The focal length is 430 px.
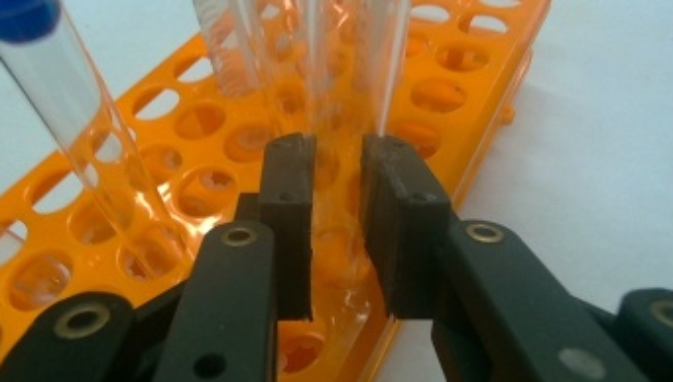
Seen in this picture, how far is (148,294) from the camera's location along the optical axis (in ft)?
0.349

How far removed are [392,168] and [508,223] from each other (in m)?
0.101

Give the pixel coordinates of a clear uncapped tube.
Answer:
(357,40)

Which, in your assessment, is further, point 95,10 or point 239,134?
point 95,10

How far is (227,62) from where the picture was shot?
0.141m

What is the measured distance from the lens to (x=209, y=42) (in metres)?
0.137

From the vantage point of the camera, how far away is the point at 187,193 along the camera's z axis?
126mm

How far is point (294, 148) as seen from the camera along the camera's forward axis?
3.58 inches

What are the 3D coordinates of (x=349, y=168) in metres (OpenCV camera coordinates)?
(0.002, -0.004, 0.082)

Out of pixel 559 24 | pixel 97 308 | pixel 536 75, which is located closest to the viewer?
pixel 97 308

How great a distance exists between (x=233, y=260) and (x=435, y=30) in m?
0.135

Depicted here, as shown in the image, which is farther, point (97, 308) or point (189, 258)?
point (189, 258)

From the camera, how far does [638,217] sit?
16.8 cm

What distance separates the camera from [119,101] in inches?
6.02

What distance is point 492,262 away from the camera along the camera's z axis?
6.8 centimetres

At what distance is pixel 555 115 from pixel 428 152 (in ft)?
0.329

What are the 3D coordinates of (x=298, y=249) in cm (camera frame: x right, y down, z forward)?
(-0.7, 1.0, 7.8)

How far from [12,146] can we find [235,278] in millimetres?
222
